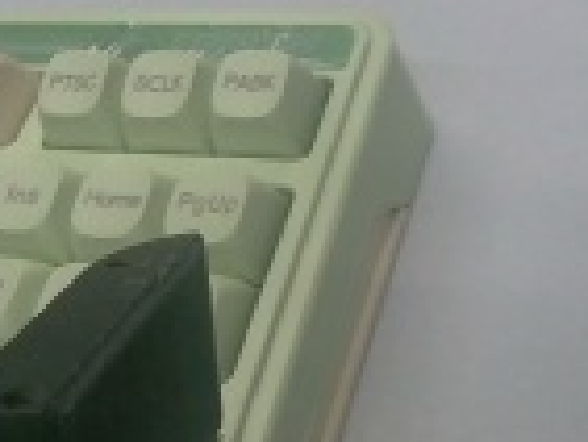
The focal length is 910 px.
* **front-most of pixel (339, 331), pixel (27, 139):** Pixel (339, 331)
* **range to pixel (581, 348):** 160 mm
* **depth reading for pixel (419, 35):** 228 mm
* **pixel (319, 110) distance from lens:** 175 mm
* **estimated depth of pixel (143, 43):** 201 mm
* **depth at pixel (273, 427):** 142 mm
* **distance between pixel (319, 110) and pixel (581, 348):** 67 mm
